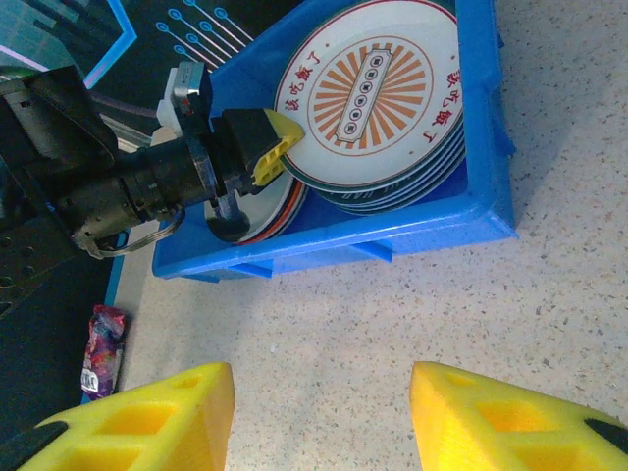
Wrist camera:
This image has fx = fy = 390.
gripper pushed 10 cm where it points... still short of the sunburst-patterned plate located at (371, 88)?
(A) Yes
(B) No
(A) Yes
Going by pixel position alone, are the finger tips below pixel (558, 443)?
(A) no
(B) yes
(A) no
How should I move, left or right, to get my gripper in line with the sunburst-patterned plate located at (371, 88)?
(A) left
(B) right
(B) right
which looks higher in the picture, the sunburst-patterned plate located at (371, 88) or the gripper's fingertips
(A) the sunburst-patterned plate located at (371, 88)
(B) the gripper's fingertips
(A) the sunburst-patterned plate located at (371, 88)
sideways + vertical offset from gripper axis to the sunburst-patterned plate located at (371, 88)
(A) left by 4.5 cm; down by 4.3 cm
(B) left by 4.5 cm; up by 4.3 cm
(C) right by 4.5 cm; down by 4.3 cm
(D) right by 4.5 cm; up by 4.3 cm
(D) right by 4.5 cm; up by 4.3 cm
